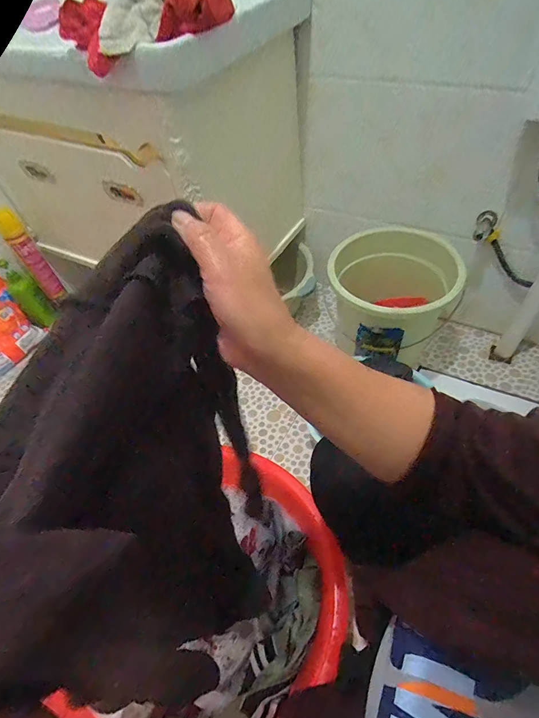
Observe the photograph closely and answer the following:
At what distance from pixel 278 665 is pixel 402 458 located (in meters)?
0.495

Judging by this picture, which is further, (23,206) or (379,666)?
(23,206)

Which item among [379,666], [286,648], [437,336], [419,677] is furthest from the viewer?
[437,336]

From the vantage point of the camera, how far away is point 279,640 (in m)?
0.545

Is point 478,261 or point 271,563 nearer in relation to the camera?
point 271,563

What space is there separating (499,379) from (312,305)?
60.1 cm

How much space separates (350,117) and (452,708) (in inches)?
48.90

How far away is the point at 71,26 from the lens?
704 millimetres

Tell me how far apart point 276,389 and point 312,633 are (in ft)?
1.674

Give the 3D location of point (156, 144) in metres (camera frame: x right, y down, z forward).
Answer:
(-0.194, -0.366, 0.741)

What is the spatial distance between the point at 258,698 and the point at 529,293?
3.636ft

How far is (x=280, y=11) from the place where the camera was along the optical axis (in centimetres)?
91.4

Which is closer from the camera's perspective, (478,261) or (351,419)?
(351,419)

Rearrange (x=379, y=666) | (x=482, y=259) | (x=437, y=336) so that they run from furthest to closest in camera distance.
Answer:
(x=437, y=336) > (x=482, y=259) > (x=379, y=666)

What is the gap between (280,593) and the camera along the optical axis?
0.608 meters

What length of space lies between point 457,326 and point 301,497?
777 millimetres

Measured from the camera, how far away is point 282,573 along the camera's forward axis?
623mm

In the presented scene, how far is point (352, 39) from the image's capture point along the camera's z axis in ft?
2.889

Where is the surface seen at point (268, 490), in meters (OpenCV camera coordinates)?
(0.005, 0.276, 0.690)

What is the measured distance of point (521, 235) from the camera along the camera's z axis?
87.7cm

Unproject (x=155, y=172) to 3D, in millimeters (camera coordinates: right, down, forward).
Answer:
(-212, -343, 793)

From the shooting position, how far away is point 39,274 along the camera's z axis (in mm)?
1214

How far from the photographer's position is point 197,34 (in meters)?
0.650
